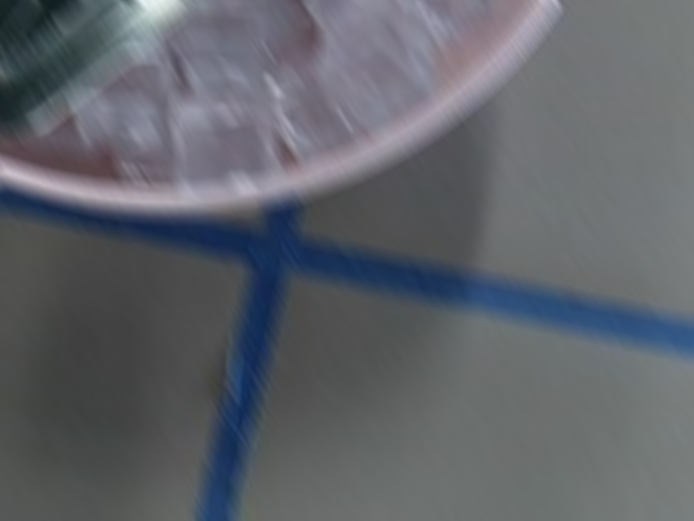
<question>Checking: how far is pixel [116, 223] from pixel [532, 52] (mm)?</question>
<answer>About 133 mm, straight-line.</answer>
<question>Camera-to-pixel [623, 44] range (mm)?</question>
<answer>Looks like 384 mm.</answer>
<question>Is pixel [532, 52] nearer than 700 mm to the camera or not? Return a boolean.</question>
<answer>True</answer>
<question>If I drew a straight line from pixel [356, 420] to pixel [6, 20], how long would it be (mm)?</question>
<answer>Close to 146 mm.</answer>
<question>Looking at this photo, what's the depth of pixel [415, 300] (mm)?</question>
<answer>Roughly 362 mm from the viewpoint.</answer>
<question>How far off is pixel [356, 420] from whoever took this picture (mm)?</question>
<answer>About 353 mm from the camera.</answer>
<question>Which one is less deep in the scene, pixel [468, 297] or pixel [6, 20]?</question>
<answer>I'd say pixel [6, 20].</answer>
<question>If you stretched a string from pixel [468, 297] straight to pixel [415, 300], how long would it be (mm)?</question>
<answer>The distance is about 15 mm.</answer>
